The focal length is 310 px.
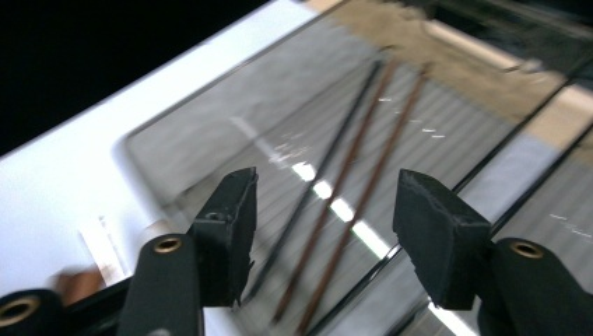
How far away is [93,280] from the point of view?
210 mm

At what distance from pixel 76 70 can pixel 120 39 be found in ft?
0.192

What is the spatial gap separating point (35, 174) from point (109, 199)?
88 mm

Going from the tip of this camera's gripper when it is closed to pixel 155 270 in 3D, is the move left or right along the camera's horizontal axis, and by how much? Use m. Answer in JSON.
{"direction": "left", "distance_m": 0.036}

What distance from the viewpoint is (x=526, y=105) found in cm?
23.5

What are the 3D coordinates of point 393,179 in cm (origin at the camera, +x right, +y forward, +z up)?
(7.3, 22.9, -0.9)

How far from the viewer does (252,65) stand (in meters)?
0.214

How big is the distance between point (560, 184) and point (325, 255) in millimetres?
173

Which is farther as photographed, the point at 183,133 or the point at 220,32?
the point at 220,32

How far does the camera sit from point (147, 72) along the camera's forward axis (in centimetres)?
36.3

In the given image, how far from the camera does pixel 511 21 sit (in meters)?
0.211

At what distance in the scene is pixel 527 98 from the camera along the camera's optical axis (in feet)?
0.759

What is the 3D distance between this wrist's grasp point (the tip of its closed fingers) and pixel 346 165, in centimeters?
13.0

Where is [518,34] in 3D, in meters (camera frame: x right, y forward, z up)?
(0.156, 0.212, 0.094)

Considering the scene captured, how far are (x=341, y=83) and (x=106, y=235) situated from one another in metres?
0.238

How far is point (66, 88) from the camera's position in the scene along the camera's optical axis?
0.332 metres

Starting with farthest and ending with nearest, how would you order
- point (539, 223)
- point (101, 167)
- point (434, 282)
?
point (101, 167) → point (539, 223) → point (434, 282)

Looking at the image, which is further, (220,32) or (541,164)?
(220,32)

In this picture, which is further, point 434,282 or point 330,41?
point 330,41

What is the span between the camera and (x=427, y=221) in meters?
0.082

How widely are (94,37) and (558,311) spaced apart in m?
0.420

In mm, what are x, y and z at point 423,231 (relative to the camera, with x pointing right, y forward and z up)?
(35, 84, -18)

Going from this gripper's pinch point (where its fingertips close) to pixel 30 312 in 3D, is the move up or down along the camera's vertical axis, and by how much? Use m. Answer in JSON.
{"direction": "down", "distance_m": 0.018}

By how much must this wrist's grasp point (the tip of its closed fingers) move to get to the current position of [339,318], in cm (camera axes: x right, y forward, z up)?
(1.7, 7.4, -8.6)

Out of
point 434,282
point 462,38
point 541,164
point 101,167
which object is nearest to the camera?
point 434,282

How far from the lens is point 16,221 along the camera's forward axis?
0.254 metres
